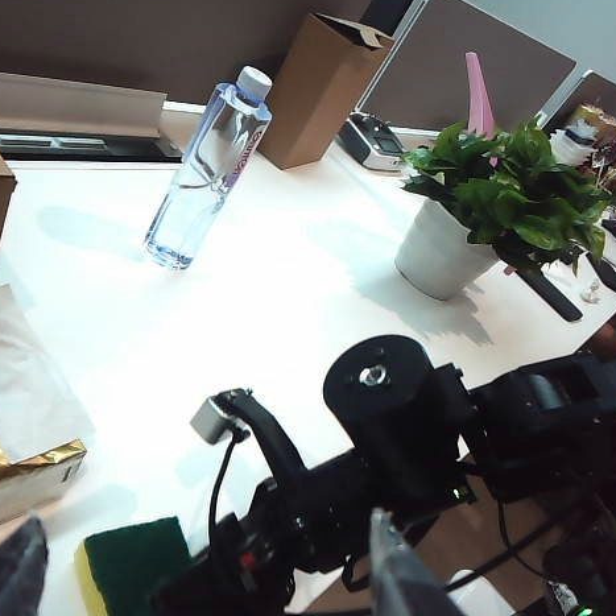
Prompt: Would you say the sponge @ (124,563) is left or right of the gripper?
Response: left

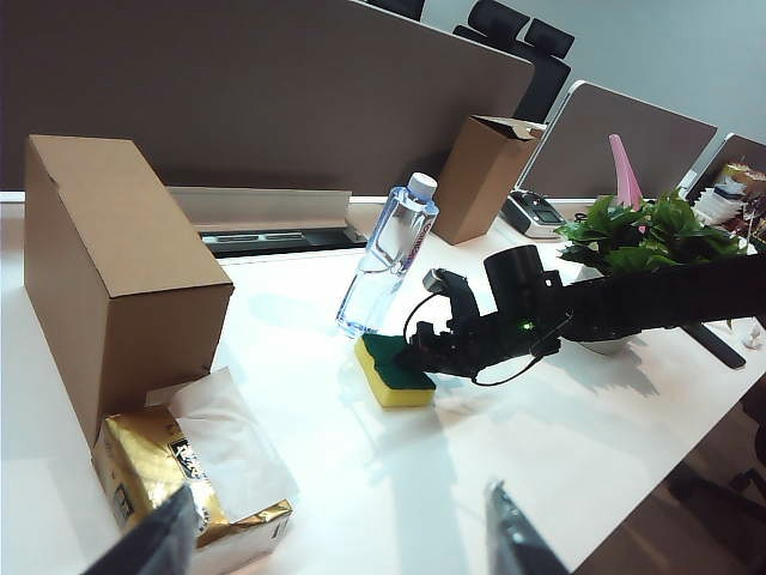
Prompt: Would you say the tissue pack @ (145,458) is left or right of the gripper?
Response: left

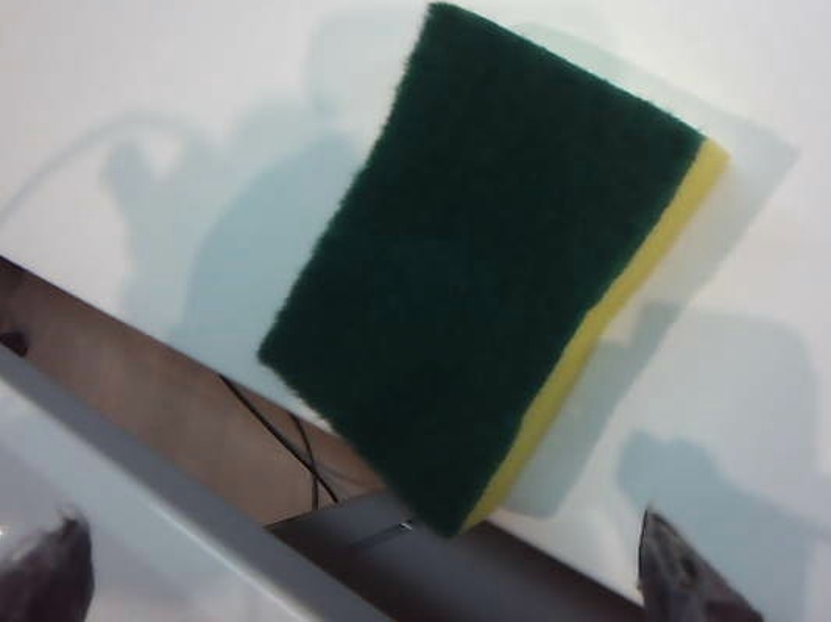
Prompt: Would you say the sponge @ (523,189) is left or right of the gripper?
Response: right

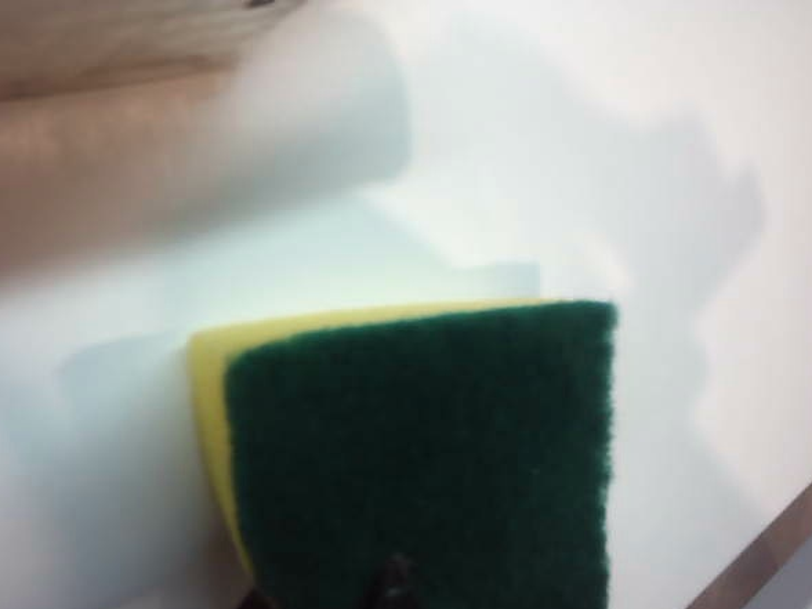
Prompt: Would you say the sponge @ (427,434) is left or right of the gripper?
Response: right

